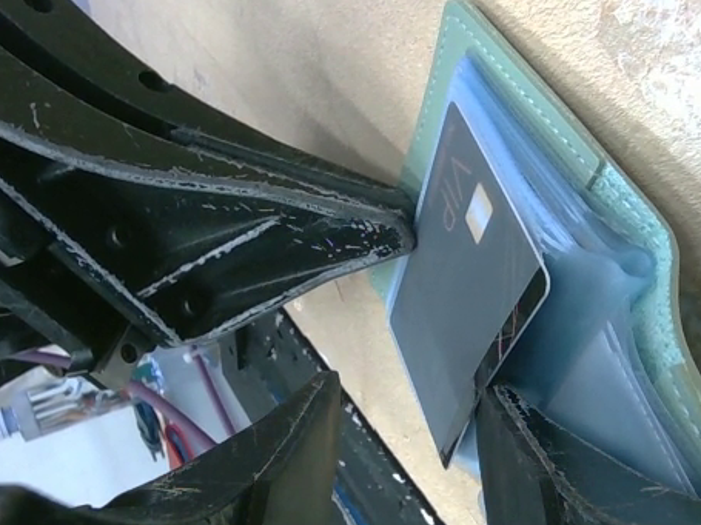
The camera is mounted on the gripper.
Which is farther from the spot the photo was taken from, the point at column 365, row 42 or the point at column 221, row 507? The point at column 365, row 42.
Tell me the distance between the camera and the point at column 358, row 57. (Unit: centimeters) Roughly is fine. About 19 centimeters.
distance from camera to the point at column 2, row 150? (Unit: centimeters) Roughly is fine. About 15 centimeters.
What is the depth value of the point at column 338, row 131? (Unit: centimeters) Roughly is fine. About 21 centimeters.
How much farther off is the point at column 199, row 136 than the point at column 638, row 308? (Unit: centimeters) Roughly is fine. About 7 centimeters.
